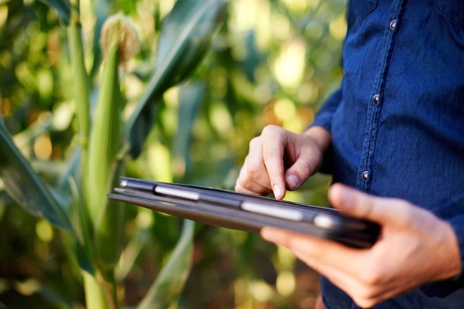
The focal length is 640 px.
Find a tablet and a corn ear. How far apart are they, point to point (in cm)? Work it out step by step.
Tablet: at (245, 210), depth ≈ 52.3 cm
Corn ear: at (104, 138), depth ≈ 79.5 cm
Difference in the image plane ≈ 18.2 cm
Depth difference = 79.5 - 52.3 = 27.2 cm
Distance = √(difference in the image plane² + depth difference²) = √(18.2² + 27.2²) = 32.7 cm
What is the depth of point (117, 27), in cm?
78.9
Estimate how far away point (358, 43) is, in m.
0.713
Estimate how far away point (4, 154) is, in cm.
76.5
